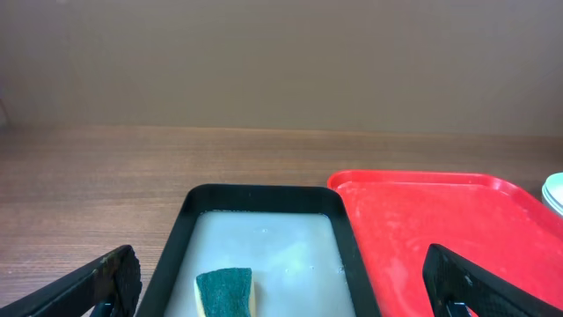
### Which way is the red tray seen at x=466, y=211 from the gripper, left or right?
right

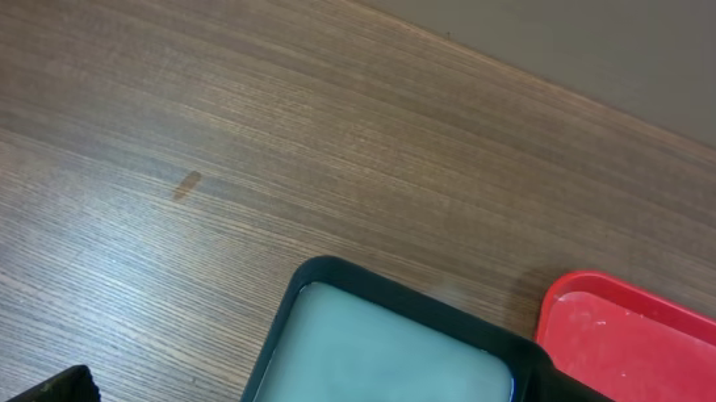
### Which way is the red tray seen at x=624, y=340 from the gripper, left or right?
right

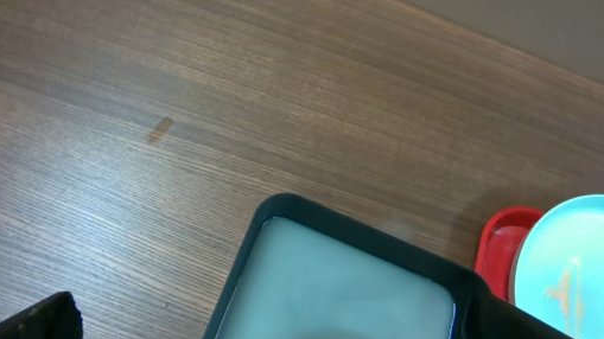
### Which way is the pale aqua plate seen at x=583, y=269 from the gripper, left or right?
right

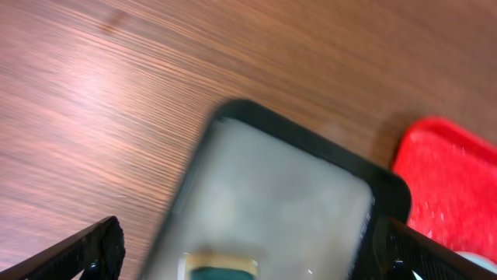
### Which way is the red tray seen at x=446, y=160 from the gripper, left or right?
right

